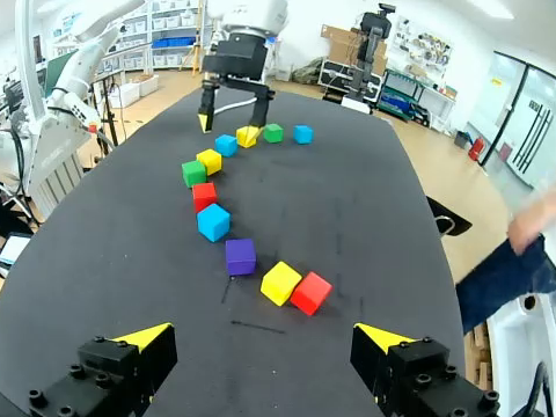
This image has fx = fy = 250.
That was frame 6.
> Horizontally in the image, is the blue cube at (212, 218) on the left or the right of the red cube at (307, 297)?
left
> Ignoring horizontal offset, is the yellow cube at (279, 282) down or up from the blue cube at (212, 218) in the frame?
down
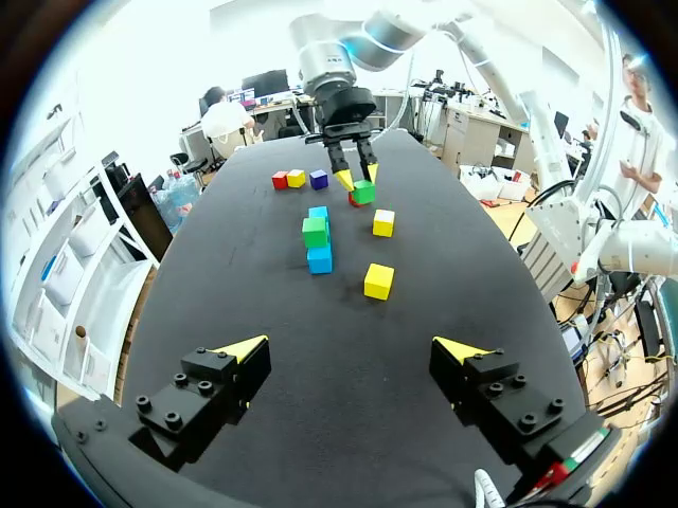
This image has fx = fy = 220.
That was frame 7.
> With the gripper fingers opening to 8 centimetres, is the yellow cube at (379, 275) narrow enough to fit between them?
yes
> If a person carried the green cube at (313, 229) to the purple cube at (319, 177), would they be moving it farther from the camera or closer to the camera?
farther
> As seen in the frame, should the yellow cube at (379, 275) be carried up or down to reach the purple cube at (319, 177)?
up
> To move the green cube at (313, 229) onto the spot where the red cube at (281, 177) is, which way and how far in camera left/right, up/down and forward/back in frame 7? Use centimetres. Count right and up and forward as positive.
(-10.6, +14.5, +17.4)
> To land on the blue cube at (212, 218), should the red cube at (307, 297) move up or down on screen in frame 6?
up
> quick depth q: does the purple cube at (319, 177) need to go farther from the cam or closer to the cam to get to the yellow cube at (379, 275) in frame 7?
closer
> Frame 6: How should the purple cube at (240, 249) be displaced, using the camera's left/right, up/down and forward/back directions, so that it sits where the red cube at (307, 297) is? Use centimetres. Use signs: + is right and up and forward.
(+7.1, -4.8, -2.4)
